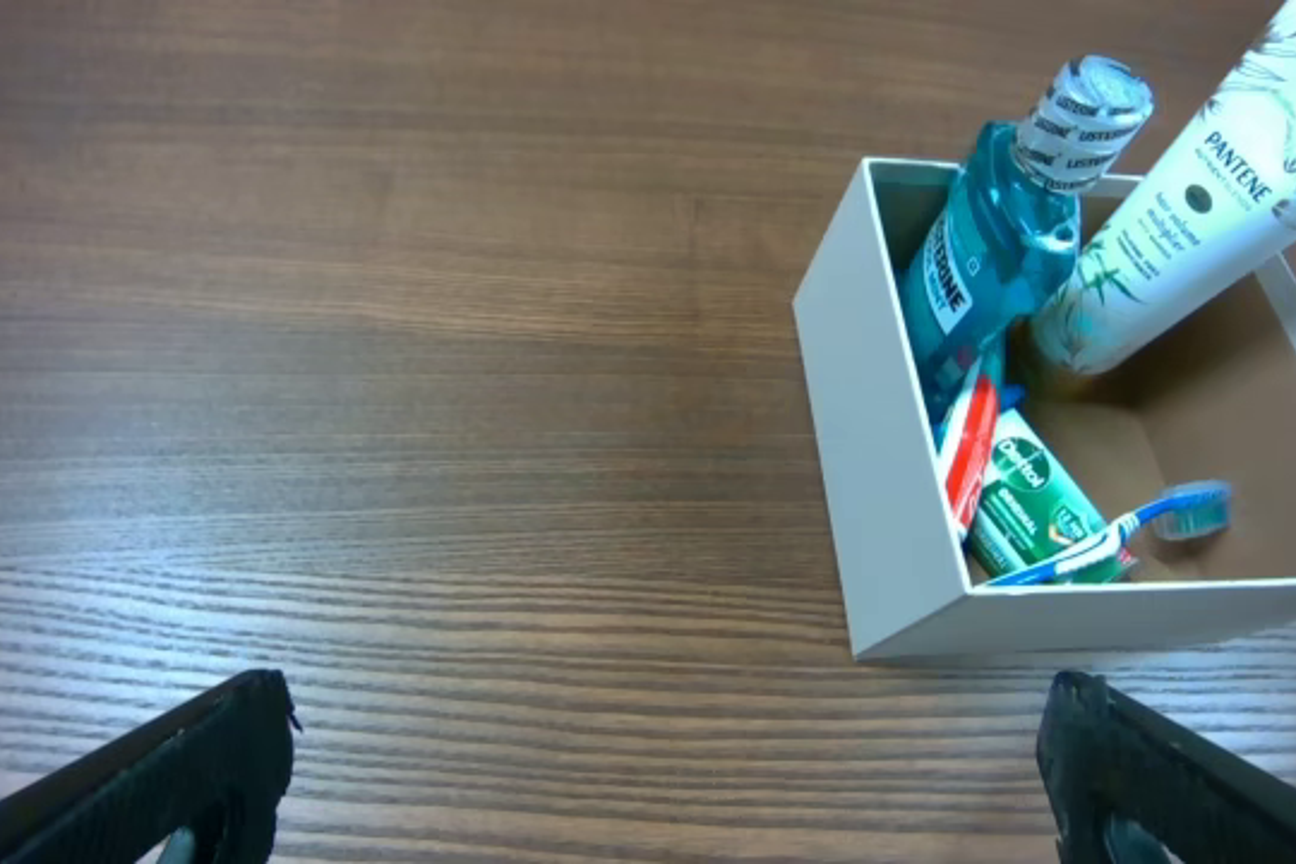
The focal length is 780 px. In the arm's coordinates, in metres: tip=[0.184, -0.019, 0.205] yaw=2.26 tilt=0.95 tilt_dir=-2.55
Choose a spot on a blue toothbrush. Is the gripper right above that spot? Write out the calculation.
Blue toothbrush: pixel (1189, 512)
Going straight down, the gripper lands at: (583, 796)
Offset right in the image ~ 0.264 m
Offset up in the image ~ 0.119 m
Image right, in the arm's axes = (cos(yaw), sin(yaw)) = (cos(2.26), sin(2.26)) = (-0.636, 0.772)
Image up, in the arm's axes = (-sin(yaw), cos(yaw)) = (-0.772, -0.636)
Move = offset right * image right + offset up * image up = 0.264 * (-0.636, 0.772) + 0.119 * (-0.772, -0.636) = (-0.260, 0.128) m
Target = tip + move = (0.184, -0.019) + (-0.260, 0.128) = (-0.076, 0.109) m
Distance to move = sqrt((-0.260)**2 + 0.128**2) = 0.290 m
Lined up (within 0.02 m)? 0.290 >= 0.02, so no
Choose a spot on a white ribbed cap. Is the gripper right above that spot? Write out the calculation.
White ribbed cap: pixel (1078, 130)
Going straight down, the gripper lands at: (583, 796)
Offset right in the image ~ 0.139 m
Offset up in the image ~ 0.187 m
Image right, in the arm's axes = (cos(yaw), sin(yaw)) = (cos(2.26), sin(2.26)) = (-0.636, 0.772)
Image up, in the arm's axes = (-sin(yaw), cos(yaw)) = (-0.772, -0.636)
Move = offset right * image right + offset up * image up = 0.139 * (-0.636, 0.772) + 0.187 * (-0.772, -0.636) = (-0.233, -0.012) m
Target = tip + move = (0.184, -0.019) + (-0.233, -0.012) = (-0.049, -0.031) m
Distance to move = sqrt((-0.233)**2 + (-0.012)**2) = 0.233 m
Lined up (within 0.02 m)? 0.233 >= 0.02, so no
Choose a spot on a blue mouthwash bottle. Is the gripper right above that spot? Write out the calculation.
Blue mouthwash bottle: pixel (992, 265)
Going straight down, the gripper lands at: (583, 796)
Offset right in the image ~ 0.134 m
Offset up in the image ~ 0.173 m
Image right, in the arm's axes = (cos(yaw), sin(yaw)) = (cos(2.26), sin(2.26)) = (-0.636, 0.772)
Image up, in the arm's axes = (-sin(yaw), cos(yaw)) = (-0.772, -0.636)
Move = offset right * image right + offset up * image up = 0.134 * (-0.636, 0.772) + 0.173 * (-0.772, -0.636) = (-0.219, -0.007) m
Target = tip + move = (0.184, -0.019) + (-0.219, -0.007) = (-0.035, -0.026) m
Distance to move = sqrt((-0.219)**2 + (-0.007)**2) = 0.219 m
Lined up (within 0.02 m)? 0.219 >= 0.02, so no
